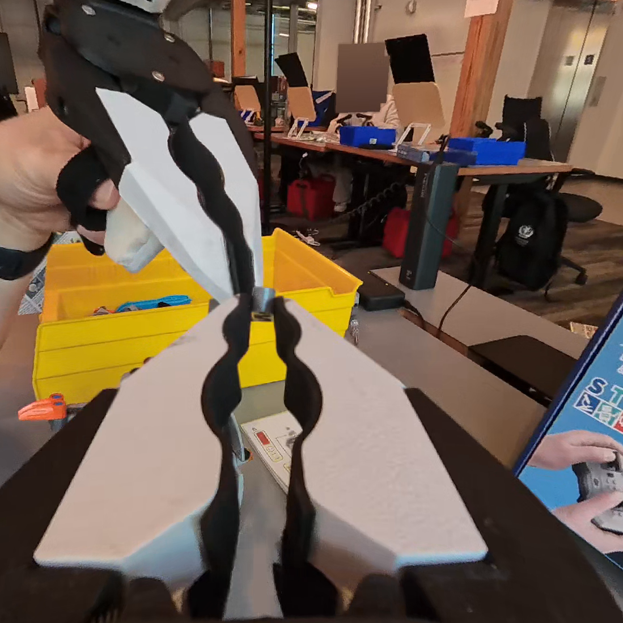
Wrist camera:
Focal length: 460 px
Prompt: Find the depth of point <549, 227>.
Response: 2.516 meters.

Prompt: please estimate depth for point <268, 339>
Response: 0.423 meters.

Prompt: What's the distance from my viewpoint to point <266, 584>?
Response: 0.257 meters.

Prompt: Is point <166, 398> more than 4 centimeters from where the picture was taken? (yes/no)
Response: Yes.

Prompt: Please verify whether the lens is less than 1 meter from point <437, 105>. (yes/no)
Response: No.

